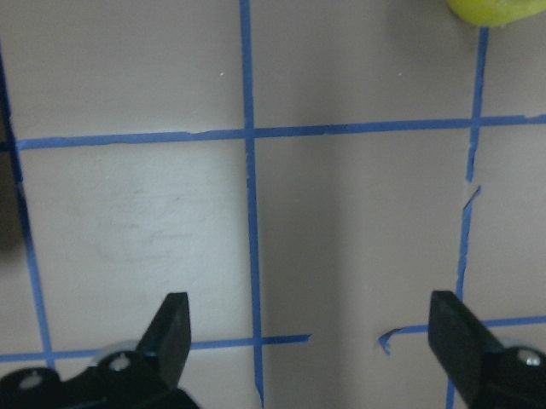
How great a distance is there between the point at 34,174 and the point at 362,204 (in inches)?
13.68

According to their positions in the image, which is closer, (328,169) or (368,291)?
(328,169)

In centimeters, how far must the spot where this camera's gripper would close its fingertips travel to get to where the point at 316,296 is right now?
31.4

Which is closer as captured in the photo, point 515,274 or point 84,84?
point 84,84

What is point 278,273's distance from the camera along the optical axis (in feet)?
1.491

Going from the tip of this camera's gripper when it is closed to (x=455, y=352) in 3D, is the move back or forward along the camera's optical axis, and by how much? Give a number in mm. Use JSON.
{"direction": "back", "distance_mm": 37}

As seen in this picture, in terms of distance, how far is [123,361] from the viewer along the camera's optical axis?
0.098 meters

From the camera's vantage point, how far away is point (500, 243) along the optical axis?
462mm

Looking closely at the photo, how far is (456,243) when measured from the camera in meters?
0.458

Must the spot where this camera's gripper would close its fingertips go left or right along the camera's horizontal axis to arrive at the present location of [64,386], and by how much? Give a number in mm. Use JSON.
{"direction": "left", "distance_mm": 64}

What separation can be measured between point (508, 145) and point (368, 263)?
0.199 m

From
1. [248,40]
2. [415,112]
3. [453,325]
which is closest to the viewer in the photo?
[453,325]

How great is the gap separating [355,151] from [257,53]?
14.2cm

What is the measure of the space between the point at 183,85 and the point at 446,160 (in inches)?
11.36

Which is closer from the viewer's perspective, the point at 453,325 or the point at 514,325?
the point at 453,325

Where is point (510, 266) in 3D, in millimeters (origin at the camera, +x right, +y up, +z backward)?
(272, -75, -470)

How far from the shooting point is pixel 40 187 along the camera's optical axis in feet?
1.363

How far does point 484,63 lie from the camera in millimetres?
411

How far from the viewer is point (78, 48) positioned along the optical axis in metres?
0.386

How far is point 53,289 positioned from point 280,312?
0.256 metres

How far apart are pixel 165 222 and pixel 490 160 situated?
1.185ft

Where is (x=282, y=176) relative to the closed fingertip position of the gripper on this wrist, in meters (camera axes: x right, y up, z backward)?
(-0.008, 0.067, -0.269)

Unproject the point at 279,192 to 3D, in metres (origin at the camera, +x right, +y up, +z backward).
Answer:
(-0.001, 0.012, -0.432)

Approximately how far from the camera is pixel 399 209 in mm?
444

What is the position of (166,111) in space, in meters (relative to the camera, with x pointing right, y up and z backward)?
(-0.115, 0.093, -0.405)

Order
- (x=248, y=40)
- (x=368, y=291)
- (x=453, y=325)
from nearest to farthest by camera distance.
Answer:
(x=453, y=325) → (x=248, y=40) → (x=368, y=291)

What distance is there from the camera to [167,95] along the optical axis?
40.1 centimetres
